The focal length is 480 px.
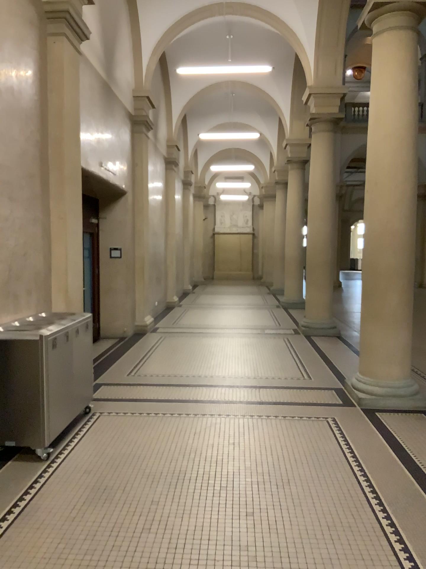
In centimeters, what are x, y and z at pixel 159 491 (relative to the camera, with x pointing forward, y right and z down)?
(323, -36, 144)

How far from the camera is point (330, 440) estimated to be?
4055 mm

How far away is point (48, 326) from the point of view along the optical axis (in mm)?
3949

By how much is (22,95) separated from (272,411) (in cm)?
383

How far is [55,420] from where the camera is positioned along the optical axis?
387 centimetres

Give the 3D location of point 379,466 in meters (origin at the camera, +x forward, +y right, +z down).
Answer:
(3.59, 1.26, 1.42)

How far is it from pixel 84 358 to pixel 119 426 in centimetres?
83

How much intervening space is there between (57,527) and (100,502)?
32 centimetres

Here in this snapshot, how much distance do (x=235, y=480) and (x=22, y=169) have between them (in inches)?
129

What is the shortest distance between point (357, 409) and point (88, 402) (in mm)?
2743

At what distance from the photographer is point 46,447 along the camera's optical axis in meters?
3.76

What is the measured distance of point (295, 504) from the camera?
3068mm

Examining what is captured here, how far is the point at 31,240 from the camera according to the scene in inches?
181

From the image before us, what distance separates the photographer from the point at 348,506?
3033 mm

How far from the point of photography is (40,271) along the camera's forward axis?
478 cm

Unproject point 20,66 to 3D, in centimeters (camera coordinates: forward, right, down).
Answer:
(432, -175, -192)

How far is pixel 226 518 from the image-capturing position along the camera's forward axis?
2932 millimetres
